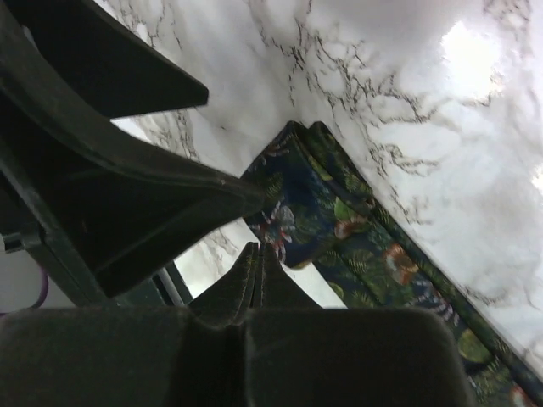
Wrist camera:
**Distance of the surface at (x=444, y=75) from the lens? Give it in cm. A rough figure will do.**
The estimated depth of the surface at (x=444, y=75) from the camera is 16 centimeters.

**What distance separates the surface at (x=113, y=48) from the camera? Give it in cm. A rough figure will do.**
The surface at (x=113, y=48) appears at a camera distance of 16 centimeters.

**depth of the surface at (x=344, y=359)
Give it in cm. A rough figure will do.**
In camera coordinates, the surface at (x=344, y=359) has a depth of 3 centimeters.

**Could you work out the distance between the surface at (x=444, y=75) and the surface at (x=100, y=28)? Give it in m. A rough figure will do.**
Taking depth into account, the surface at (x=444, y=75) and the surface at (x=100, y=28) are 0.16 meters apart.

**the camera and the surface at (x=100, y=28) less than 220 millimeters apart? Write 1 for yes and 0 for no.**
1

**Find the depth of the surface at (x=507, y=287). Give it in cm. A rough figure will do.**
Seen from the camera, the surface at (x=507, y=287) lies at a depth of 17 centimeters.

